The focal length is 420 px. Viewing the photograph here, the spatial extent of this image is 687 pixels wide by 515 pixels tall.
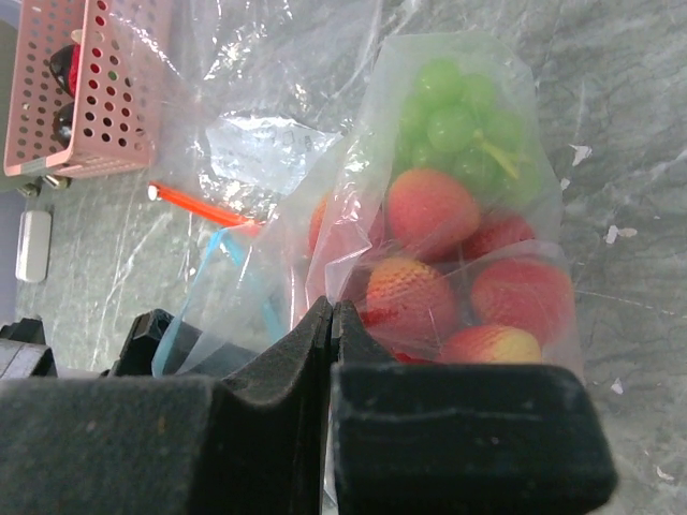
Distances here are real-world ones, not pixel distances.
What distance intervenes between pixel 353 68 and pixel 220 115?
0.149 m

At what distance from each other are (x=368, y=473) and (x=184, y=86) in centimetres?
45.9

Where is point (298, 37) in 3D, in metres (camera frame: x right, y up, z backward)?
(-0.040, 0.167, -0.323)

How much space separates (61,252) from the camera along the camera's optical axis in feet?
1.907

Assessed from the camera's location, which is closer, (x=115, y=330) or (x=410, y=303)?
(x=410, y=303)

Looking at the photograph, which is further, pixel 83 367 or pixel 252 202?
pixel 83 367

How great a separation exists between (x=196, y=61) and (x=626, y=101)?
0.371 metres

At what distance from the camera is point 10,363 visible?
0.175 m

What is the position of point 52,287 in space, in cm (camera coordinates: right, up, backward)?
(-42.7, -4.6, -59.5)

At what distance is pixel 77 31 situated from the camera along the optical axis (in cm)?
42.5

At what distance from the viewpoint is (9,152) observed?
489 millimetres

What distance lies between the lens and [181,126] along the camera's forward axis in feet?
1.359

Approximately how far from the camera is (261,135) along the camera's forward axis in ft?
1.116

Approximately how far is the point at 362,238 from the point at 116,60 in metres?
0.367

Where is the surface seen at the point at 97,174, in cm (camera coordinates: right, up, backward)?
(-31.1, 9.8, -51.1)

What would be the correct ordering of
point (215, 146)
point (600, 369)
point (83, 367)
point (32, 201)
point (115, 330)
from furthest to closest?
point (32, 201), point (83, 367), point (115, 330), point (215, 146), point (600, 369)

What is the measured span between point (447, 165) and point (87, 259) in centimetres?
51.2

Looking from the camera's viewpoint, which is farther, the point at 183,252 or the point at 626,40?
the point at 183,252

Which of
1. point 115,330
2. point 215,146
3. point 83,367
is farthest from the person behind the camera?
point 83,367

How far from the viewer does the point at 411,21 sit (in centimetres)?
26.2

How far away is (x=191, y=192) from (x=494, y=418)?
400 mm

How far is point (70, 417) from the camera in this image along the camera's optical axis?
0.106 feet

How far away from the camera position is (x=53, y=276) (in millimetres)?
595
